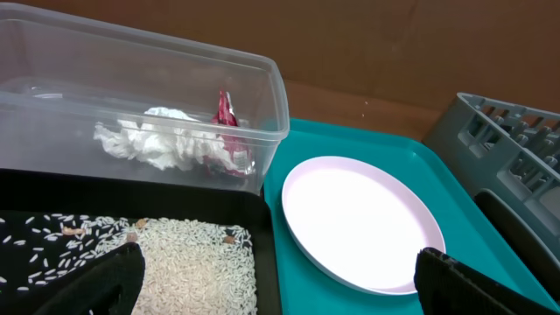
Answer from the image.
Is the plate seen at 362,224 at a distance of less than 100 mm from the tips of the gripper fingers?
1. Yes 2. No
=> 2
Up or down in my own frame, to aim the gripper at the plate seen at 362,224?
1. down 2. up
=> 1
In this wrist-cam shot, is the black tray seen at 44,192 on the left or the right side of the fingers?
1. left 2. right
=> 1
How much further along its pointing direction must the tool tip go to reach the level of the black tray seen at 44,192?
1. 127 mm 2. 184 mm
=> 1
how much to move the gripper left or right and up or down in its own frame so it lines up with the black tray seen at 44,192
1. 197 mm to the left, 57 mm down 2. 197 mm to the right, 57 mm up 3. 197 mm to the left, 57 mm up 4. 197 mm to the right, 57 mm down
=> 1
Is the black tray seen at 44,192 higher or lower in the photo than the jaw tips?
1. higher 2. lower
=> 1
